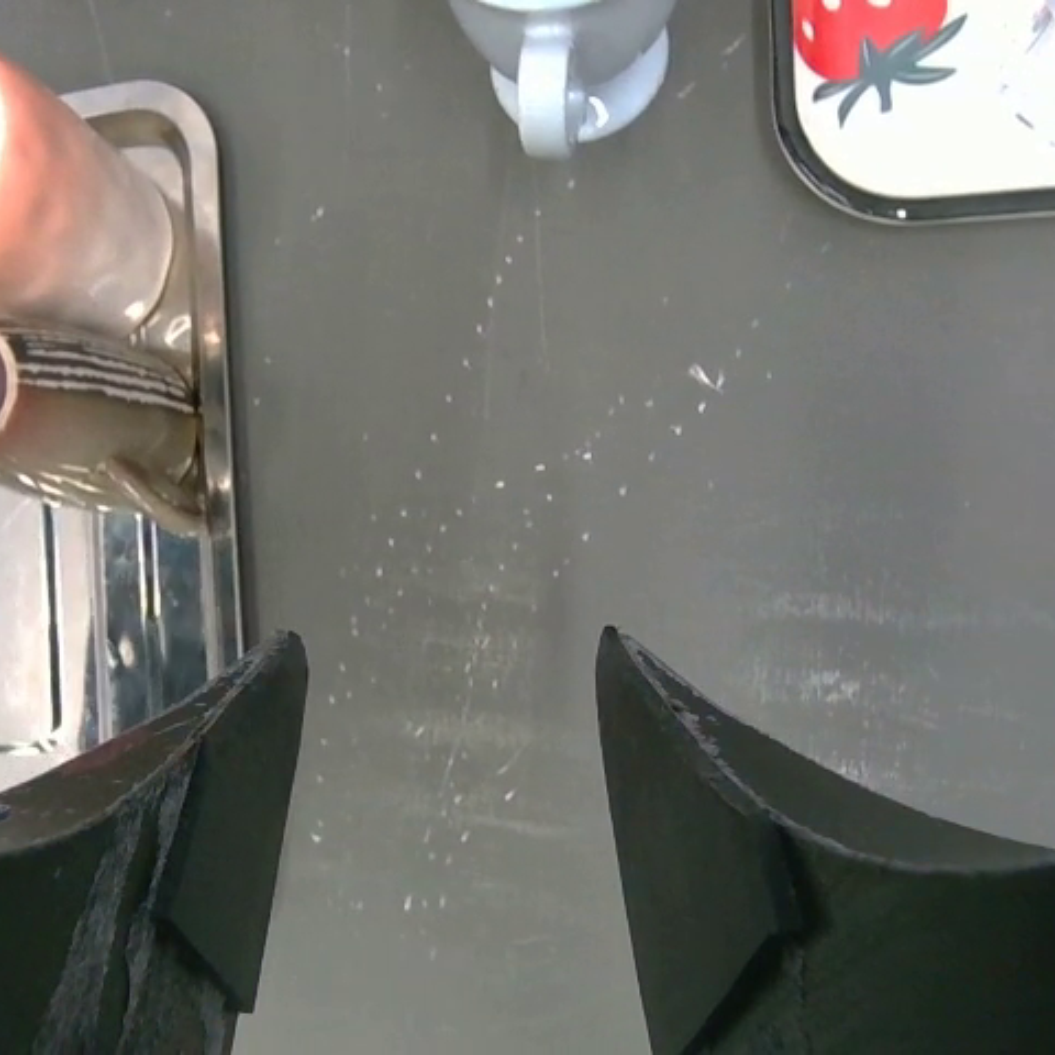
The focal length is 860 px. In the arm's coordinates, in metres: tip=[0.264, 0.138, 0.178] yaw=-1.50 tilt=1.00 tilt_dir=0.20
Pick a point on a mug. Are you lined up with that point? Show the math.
Mug: pixel (73, 418)
Going straight down, the gripper lands at: (549, 641)
Error right in the picture ≈ -0.145 m
Error up in the picture ≈ 0.071 m
Picture right, in the arm's axes = (cos(yaw), sin(yaw)) = (cos(-1.50), sin(-1.50)) = (0.071, -0.997)
Picture up, in the arm's axes = (-sin(yaw), cos(yaw)) = (0.997, 0.071)
Move = error right · picture right + error up · picture up = -0.145 · (0.071, -0.997) + 0.071 · (0.997, 0.071) = (0.060, 0.150) m
Target = tip + move = (0.264, 0.138) + (0.060, 0.150) = (0.324, 0.288) m
Distance to move = √(0.060² + 0.150²) = 0.162 m
Lined up (within 0.02 m)? 0.162 ≥ 0.02, so no
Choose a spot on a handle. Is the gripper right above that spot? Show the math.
Handle: pixel (548, 93)
Going straight down, the gripper lands at: (549, 641)
Error right in the picture ≈ 0.010 m
Error up in the picture ≈ 0.151 m
Picture right, in the arm's axes = (cos(yaw), sin(yaw)) = (cos(-1.50), sin(-1.50)) = (0.071, -0.997)
Picture up, in the arm's axes = (-sin(yaw), cos(yaw)) = (0.997, 0.071)
Move = error right · picture right + error up · picture up = 0.010 · (0.071, -0.997) + 0.151 · (0.997, 0.071) = (0.151, 0.001) m
Target = tip + move = (0.264, 0.138) + (0.151, 0.001) = (0.415, 0.139) m
Distance to move = √(0.151² + 0.001²) = 0.151 m
Lined up (within 0.02 m)? 0.151 ≥ 0.02, so no
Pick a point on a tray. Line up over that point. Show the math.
Tray: pixel (49, 627)
Going straight down, the gripper lands at: (549, 641)
Error right in the picture ≈ -0.203 m
Error up in the picture ≈ 0.004 m
Picture right, in the arm's axes = (cos(yaw), sin(yaw)) = (cos(-1.50), sin(-1.50)) = (0.071, -0.997)
Picture up, in the arm's axes = (-sin(yaw), cos(yaw)) = (0.997, 0.071)
Move = error right · picture right + error up · picture up = -0.203 · (0.071, -0.997) + 0.004 · (0.997, 0.071) = (-0.010, 0.203) m
Target = tip + move = (0.264, 0.138) + (-0.010, 0.203) = (0.254, 0.341) m
Distance to move = √((-0.010)² + 0.203²) = 0.203 m
Already lined up (within 0.02 m)? 0.203 ≥ 0.02, so no
